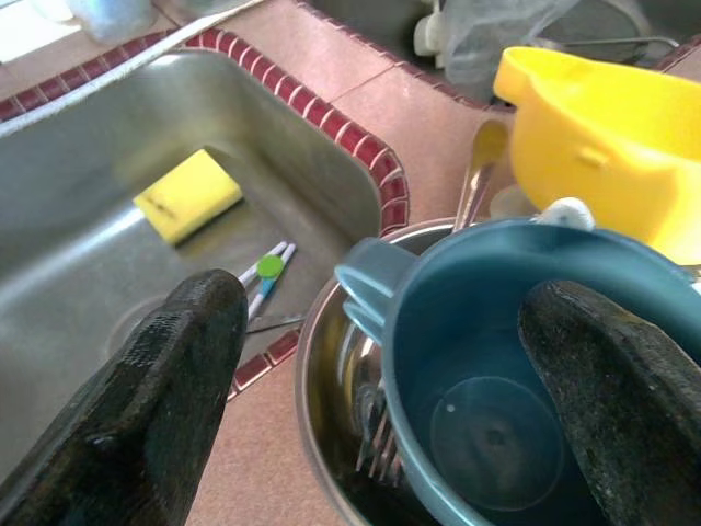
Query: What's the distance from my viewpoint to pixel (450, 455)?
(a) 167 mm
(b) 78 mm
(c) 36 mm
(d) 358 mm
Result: (a)
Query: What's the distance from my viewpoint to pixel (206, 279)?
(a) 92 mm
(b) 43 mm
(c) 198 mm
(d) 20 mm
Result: (a)
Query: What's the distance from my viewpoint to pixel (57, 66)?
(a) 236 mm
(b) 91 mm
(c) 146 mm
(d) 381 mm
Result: (d)
